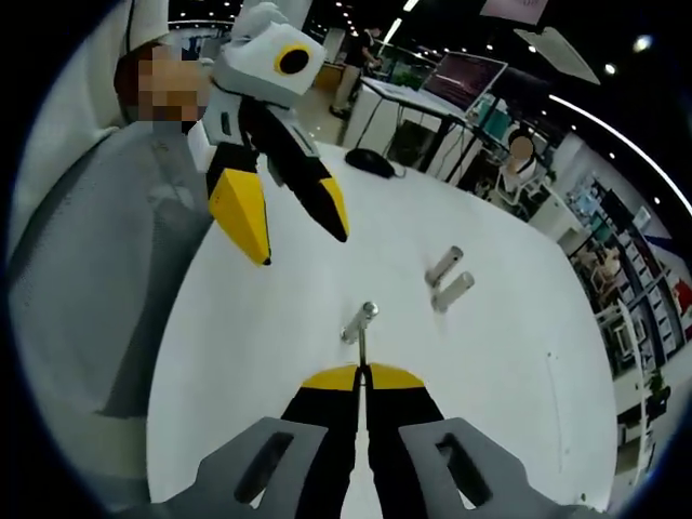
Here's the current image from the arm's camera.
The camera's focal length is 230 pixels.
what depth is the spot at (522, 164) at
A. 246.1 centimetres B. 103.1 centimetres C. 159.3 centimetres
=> C.
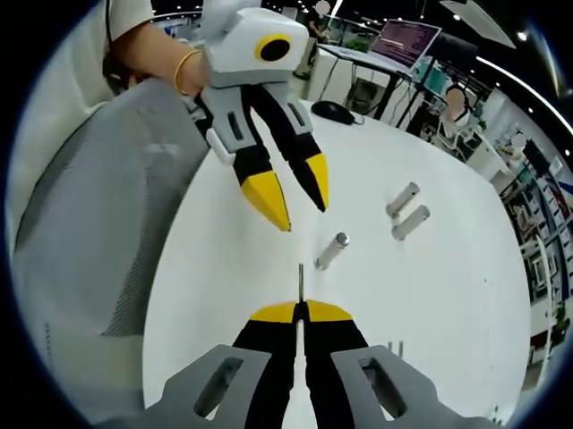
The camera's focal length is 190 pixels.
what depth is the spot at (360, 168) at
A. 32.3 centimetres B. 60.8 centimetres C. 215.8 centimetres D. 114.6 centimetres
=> A.
